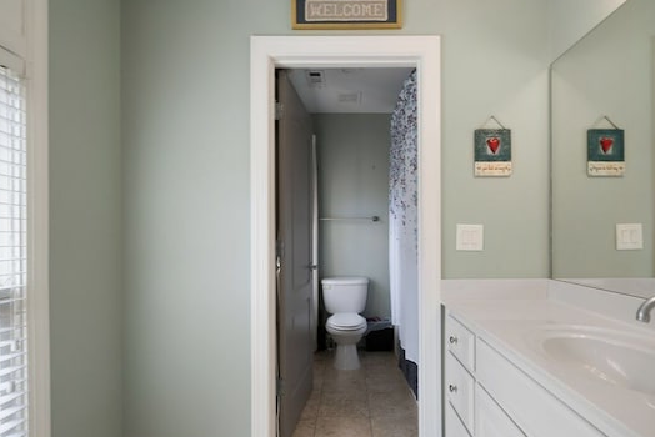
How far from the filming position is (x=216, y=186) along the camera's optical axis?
67.6 inches

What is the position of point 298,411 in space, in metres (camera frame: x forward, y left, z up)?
(2.00, 0.19, -1.21)

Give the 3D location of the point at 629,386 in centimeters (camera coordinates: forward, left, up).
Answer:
(97, -91, -51)

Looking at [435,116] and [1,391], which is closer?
[1,391]

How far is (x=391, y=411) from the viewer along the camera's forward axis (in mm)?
2134

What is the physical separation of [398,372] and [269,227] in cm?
189

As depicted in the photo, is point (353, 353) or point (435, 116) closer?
point (435, 116)

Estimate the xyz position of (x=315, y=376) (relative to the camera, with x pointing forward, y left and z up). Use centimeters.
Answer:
(271, 10, -133)

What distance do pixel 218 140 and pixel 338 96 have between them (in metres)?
1.70

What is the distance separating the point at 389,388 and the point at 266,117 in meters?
2.11

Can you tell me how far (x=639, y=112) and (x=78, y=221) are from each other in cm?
226

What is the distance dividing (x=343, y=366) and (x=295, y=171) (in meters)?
1.79

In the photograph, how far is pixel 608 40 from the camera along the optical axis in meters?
1.41

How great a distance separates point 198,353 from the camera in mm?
1667

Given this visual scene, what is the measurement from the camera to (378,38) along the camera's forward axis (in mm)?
1720

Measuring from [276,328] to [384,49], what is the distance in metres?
1.57

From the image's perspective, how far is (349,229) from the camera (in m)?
3.49

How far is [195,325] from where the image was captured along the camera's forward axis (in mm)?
1677

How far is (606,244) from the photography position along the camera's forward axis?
139cm

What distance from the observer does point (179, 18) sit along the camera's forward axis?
1743 millimetres

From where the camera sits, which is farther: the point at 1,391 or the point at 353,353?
the point at 353,353

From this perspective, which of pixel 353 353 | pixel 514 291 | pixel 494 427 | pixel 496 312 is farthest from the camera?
pixel 353 353

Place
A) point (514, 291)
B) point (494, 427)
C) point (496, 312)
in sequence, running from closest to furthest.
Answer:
point (494, 427) < point (496, 312) < point (514, 291)
